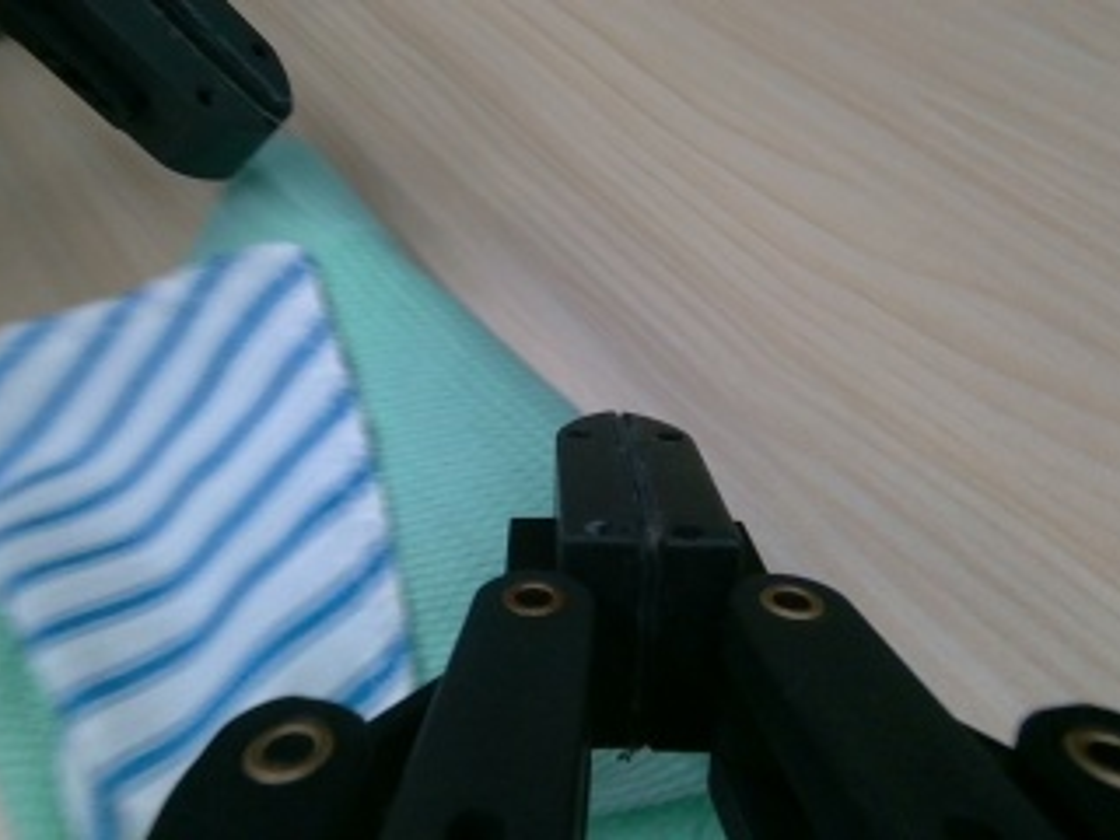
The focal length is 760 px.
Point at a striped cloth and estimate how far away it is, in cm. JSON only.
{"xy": [138, 481], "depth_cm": 17.5}
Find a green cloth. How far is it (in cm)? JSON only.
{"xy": [467, 414], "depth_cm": 17.6}
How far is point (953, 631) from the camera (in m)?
0.152
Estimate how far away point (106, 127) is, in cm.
24.3
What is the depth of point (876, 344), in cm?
18.9
